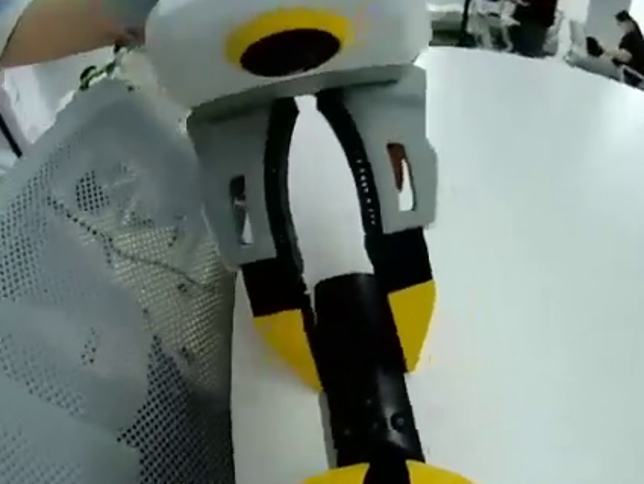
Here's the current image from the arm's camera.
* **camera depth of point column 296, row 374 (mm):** 158
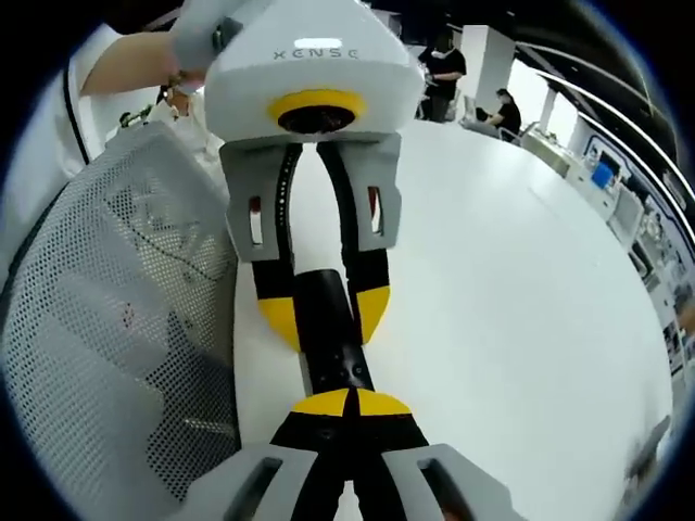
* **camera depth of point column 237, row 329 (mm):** 160
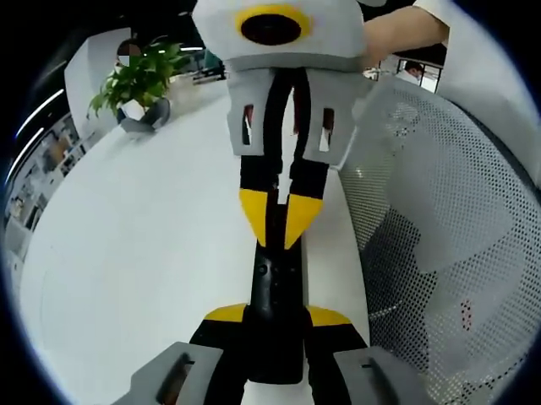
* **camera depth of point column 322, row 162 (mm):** 106
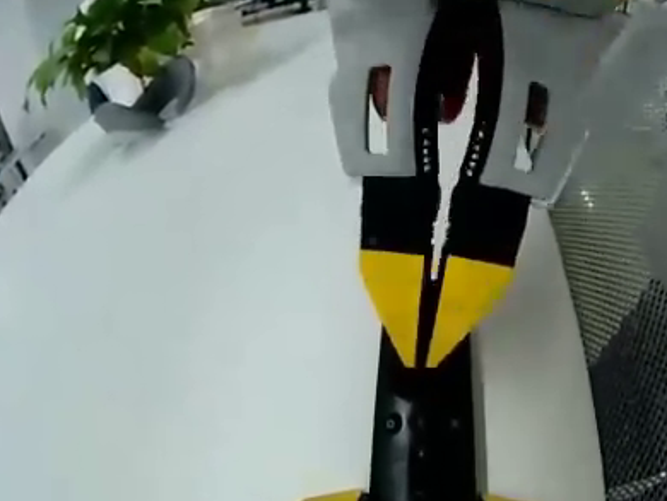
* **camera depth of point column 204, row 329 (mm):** 189
